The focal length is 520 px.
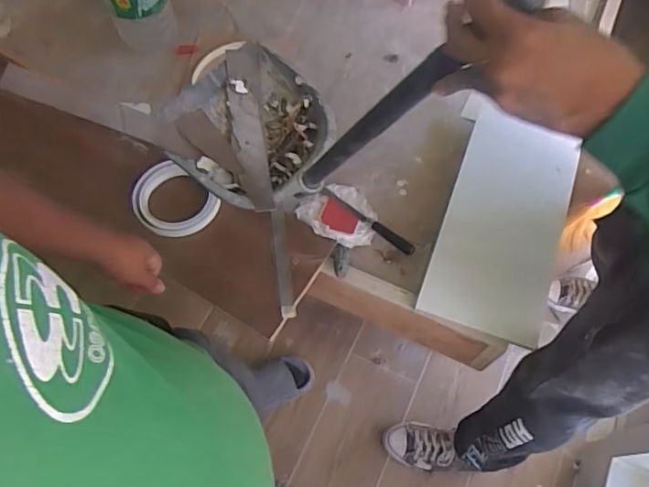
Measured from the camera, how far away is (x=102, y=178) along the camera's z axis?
4.069ft

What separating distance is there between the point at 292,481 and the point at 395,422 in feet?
0.952

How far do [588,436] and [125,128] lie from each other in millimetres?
1261

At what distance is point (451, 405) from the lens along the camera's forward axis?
135.2 centimetres

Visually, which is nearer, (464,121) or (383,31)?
(464,121)

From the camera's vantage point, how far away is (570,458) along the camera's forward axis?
1284 millimetres

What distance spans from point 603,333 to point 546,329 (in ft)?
2.419

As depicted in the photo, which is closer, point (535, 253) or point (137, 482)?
point (137, 482)

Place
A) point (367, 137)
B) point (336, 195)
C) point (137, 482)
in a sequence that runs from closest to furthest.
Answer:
point (137, 482), point (367, 137), point (336, 195)

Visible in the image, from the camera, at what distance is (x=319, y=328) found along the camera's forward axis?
149.2 cm

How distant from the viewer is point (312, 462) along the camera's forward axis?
1.315m

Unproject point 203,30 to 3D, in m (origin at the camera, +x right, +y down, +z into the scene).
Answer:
(-0.334, -0.592, 1.486)

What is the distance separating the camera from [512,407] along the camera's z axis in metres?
1.006

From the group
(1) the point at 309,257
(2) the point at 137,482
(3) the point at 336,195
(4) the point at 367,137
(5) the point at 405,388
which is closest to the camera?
(2) the point at 137,482

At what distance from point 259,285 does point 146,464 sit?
78.4cm

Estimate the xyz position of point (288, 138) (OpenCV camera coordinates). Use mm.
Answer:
(-60, -181, 909)

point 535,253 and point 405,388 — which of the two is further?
point 405,388

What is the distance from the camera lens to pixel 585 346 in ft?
2.535

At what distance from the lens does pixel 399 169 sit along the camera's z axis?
1275mm

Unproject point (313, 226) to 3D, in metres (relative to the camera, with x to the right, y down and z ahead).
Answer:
(-0.022, -0.036, 1.126)

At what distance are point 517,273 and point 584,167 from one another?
70.4cm

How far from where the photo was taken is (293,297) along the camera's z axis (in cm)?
104.7

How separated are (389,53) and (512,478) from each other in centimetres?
116.0
